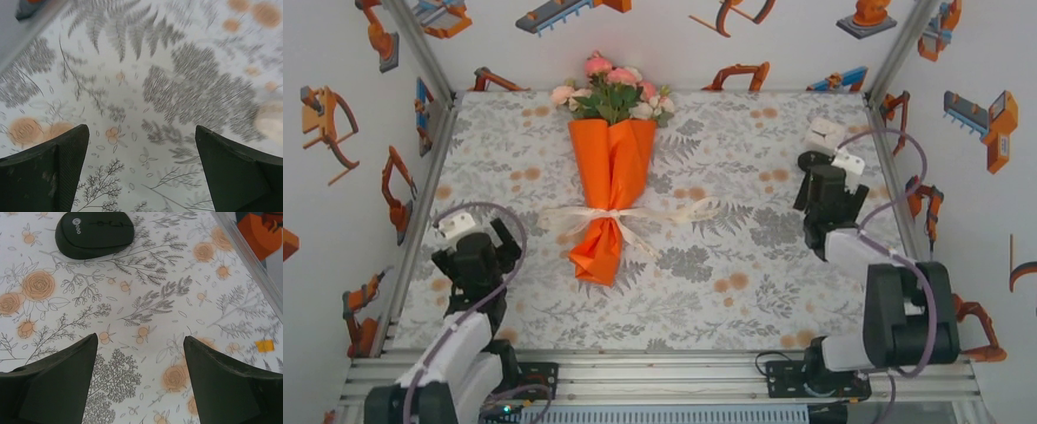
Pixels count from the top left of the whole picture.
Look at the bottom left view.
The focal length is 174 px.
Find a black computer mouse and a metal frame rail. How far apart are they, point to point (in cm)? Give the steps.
Black computer mouse: at (95, 232), depth: about 20.8 cm
Metal frame rail: at (252, 256), depth: about 26.3 cm
Gap across the image: about 22.5 cm
Depth gap = 26.3 - 20.8 = 5.5 cm
Total distance = sqrt(gap across the image^2 + depth gap^2) = sqrt(22.5^2 + 5.5^2) = 23.2 cm
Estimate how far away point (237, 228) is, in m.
0.290
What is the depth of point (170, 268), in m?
0.232
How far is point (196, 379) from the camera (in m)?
0.117
